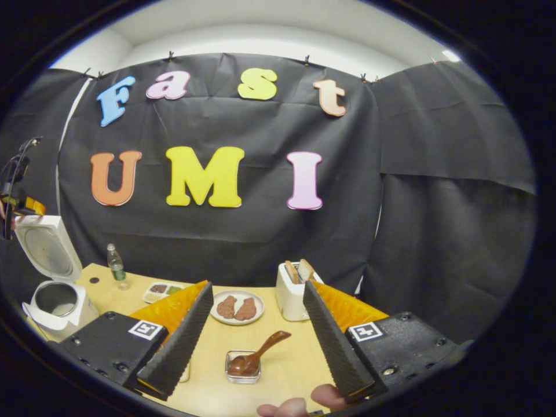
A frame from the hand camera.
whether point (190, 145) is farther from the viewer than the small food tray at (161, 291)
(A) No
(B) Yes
(B)
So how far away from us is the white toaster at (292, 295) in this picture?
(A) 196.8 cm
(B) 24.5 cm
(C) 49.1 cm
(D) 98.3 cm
(C)
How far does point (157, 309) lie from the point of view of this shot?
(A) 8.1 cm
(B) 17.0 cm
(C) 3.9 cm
(A)
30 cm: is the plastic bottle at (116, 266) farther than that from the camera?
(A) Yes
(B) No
(A)
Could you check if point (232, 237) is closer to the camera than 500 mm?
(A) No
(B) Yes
(A)
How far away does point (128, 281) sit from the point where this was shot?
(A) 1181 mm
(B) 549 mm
(B)
